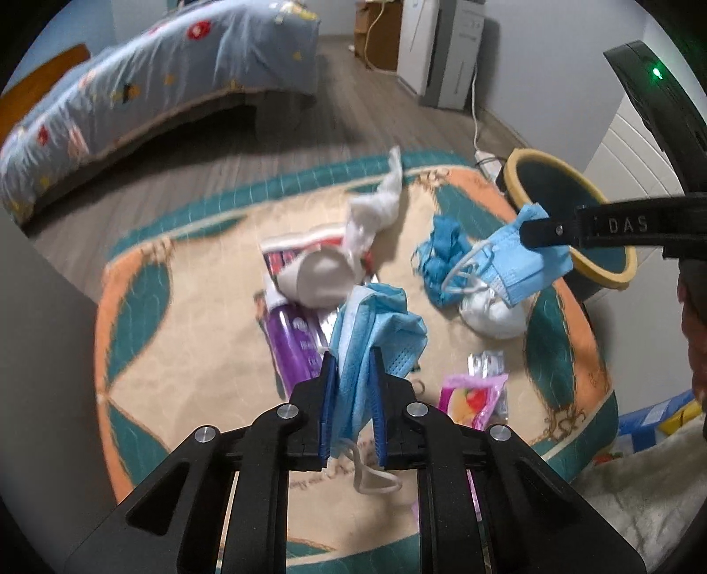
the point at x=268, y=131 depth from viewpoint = 78.2 cm
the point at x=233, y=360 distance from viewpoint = 20.4 cm
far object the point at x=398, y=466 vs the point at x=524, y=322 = The point at x=524, y=322
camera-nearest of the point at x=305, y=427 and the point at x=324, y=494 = The point at x=305, y=427
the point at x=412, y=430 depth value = 7.0 cm
